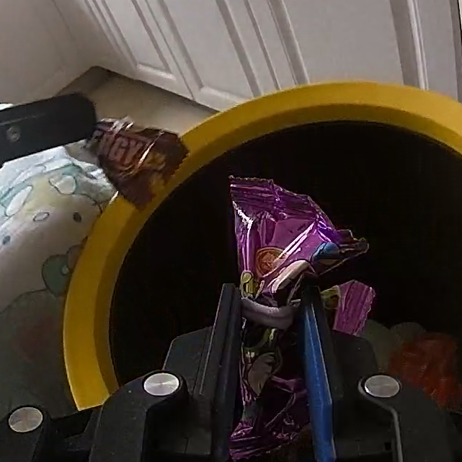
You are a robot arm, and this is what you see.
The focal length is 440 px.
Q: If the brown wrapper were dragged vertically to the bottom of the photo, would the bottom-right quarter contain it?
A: no
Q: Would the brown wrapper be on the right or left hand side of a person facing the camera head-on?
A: right
